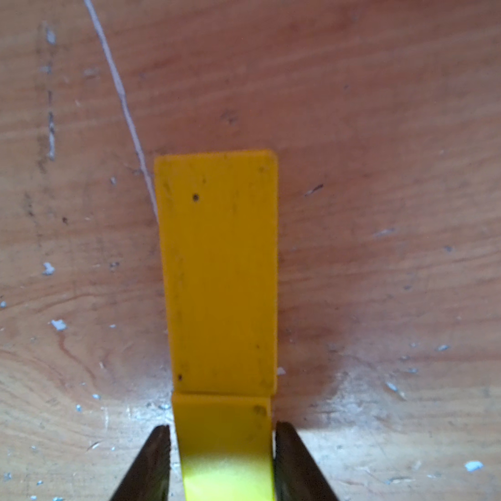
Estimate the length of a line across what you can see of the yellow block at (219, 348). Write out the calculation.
Physical span ≈ 2.7 cm
Endpoints: (170, 348), (276, 348)
Apparent span = 276 - 170 = 106 px
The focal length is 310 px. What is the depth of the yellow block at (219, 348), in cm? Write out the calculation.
Distance = focal length · physical span / apparent span = 310 · 2.7 / 106 = 7.9 cm
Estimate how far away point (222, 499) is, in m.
0.089
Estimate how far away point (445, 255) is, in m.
0.082
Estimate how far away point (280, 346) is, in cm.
9.5
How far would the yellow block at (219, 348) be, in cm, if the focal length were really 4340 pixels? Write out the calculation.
Distance = focal length · physical span / apparent span = 4340 · 2.7 / 106 = 110.5 cm
